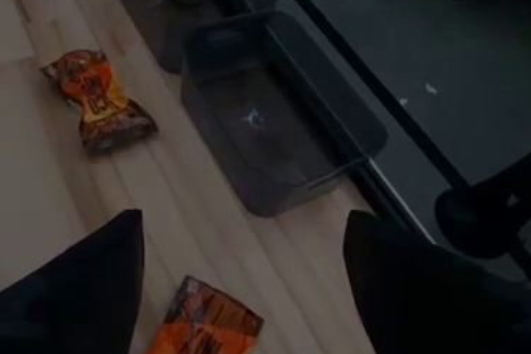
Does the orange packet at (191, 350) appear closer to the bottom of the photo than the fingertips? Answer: yes
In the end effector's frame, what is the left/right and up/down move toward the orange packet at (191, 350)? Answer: left: 2.2 centimeters, then down: 21.9 centimeters
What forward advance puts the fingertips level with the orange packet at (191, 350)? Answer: 19.1 centimeters
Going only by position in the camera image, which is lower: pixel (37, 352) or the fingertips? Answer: pixel (37, 352)
